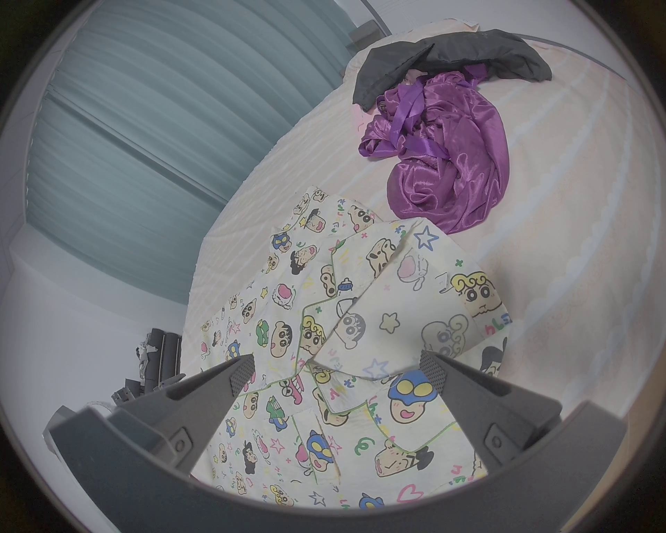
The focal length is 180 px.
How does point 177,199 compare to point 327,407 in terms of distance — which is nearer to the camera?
point 327,407

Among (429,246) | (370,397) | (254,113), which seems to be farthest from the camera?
(254,113)

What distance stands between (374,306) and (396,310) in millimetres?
28

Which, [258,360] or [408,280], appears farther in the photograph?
[258,360]

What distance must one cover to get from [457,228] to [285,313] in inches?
10.11

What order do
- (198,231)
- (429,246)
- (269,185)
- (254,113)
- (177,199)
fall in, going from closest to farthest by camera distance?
1. (429,246)
2. (269,185)
3. (254,113)
4. (177,199)
5. (198,231)

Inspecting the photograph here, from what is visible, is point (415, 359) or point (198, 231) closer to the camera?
point (415, 359)

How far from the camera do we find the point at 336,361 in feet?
0.637

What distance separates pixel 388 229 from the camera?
198 millimetres

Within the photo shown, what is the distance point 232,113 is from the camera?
2.955 feet

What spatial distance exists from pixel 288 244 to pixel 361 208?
0.162m

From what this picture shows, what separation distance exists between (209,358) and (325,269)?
1.358 feet

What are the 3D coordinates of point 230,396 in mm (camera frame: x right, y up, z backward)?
(-48, -61, -66)

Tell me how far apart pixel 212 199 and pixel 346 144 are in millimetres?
1401

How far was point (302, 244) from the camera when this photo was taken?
1.002 feet

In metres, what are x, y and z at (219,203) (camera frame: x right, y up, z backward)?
(-0.973, 0.538, -1.325)

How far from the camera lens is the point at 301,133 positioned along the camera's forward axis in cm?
69.2

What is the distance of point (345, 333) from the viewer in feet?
0.662

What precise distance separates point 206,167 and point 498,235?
164.7 cm

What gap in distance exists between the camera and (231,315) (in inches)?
15.00

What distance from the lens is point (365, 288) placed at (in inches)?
8.08

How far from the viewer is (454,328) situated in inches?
5.04

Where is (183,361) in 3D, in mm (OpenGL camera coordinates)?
(-671, -424, -596)
